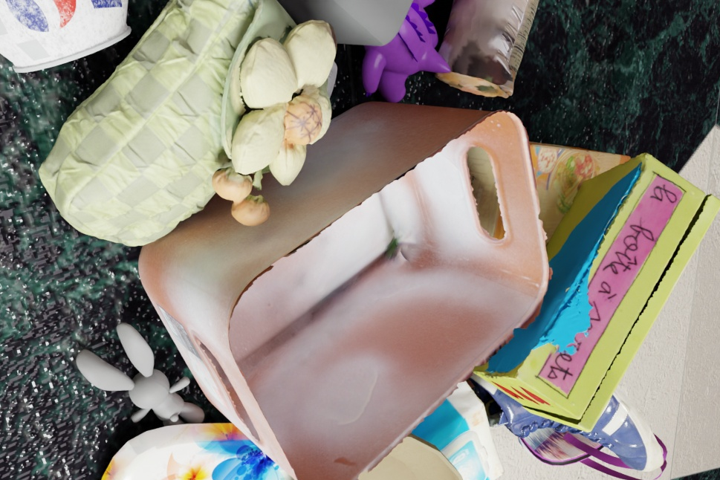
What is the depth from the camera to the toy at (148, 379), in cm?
49.1
